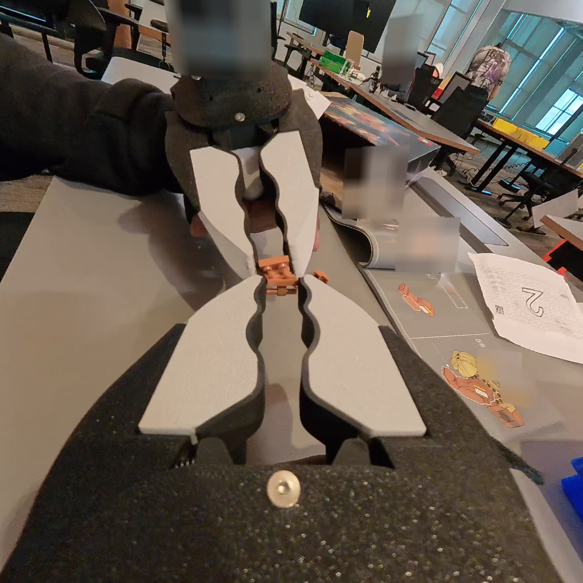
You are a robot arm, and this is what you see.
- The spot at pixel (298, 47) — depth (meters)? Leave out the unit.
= 3.821
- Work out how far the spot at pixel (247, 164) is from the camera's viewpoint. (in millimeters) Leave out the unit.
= 191
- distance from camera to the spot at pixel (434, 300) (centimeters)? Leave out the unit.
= 31.7
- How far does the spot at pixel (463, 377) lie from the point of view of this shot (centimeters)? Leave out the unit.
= 24.9
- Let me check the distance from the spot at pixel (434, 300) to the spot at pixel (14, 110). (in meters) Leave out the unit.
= 0.436
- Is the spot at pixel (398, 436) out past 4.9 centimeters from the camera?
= yes
